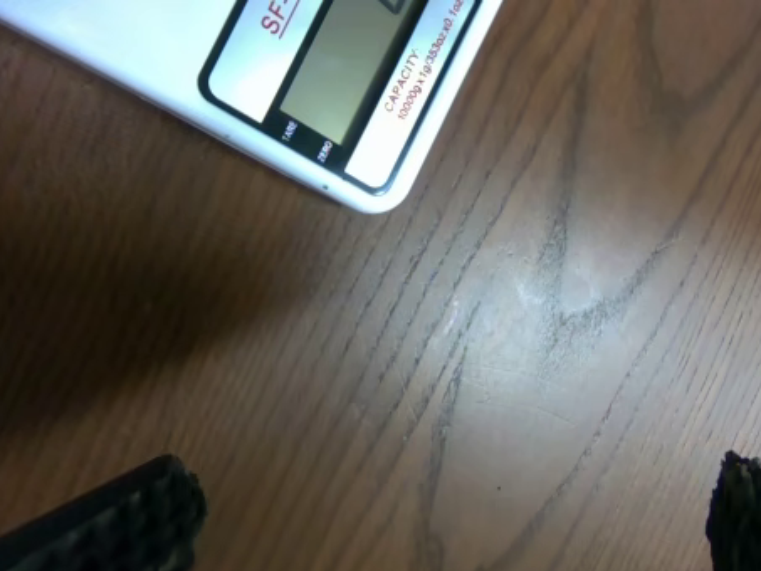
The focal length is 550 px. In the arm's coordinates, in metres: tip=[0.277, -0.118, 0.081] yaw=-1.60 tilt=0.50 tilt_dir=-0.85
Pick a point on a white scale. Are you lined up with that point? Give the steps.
White scale: at (316, 81)
Where the gripper would land: (352, 373)
Offset right in the picture ≈ -0.013 m
Offset up in the picture ≈ 0.086 m
Picture right, in the arm's axes = (cos(yaw), sin(yaw)) = (cos(-1.60), sin(-1.60)) = (-0.029, -1.000)
Picture up, in the arm's axes = (-sin(yaw), cos(yaw)) = (1.000, -0.029)
Move = offset right · picture right + offset up · picture up = -0.013 · (-0.029, -1.000) + 0.086 · (1.000, -0.029) = (0.086, 0.011) m
Goal = tip + move = (0.277, -0.118) + (0.086, 0.011) = (0.363, -0.107) m
Distance to move = √(0.086² + 0.011²) = 0.087 m
Lined up (within 0.02 m)? 0.087 ≥ 0.02, so no
